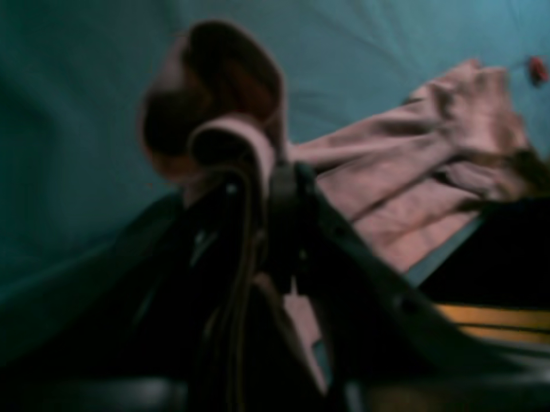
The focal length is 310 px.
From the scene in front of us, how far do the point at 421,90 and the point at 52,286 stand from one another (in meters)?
0.412

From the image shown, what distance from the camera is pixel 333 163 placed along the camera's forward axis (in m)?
0.293

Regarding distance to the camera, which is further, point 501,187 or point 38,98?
point 501,187

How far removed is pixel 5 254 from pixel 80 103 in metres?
0.104

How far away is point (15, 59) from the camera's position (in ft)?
0.624

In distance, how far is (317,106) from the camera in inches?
11.82

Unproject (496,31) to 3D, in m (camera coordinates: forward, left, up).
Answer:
(0.516, -0.364, 0.287)

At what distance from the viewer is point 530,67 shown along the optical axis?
0.554 meters

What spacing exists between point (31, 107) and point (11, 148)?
0.095ft

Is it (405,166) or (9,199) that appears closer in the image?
(9,199)

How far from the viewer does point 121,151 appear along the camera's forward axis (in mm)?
210

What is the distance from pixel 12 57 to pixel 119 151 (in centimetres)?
8.3

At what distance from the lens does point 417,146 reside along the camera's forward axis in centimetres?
35.0

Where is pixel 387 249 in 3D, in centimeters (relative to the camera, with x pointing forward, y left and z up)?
(30.4, -10.9, -4.2)

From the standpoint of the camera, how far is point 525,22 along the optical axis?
57.8 cm

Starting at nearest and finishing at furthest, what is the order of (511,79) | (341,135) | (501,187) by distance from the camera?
(341,135)
(501,187)
(511,79)

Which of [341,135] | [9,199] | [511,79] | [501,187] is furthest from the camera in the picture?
[511,79]

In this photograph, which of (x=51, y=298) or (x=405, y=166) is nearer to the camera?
(x=51, y=298)

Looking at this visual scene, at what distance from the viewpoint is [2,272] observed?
168mm

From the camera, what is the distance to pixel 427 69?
1.319ft

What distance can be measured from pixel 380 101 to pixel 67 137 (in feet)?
0.979

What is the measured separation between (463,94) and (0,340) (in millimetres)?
500

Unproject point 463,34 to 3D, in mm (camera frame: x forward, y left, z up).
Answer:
(462, -277, 253)
